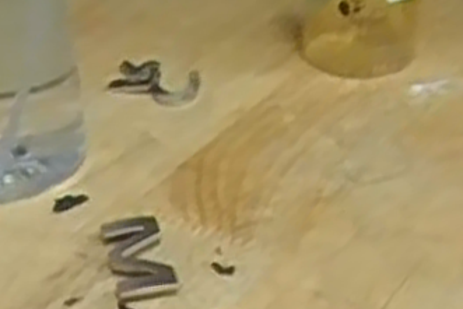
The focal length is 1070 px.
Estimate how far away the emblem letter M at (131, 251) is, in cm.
35.6
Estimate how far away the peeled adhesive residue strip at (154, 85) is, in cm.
45.7
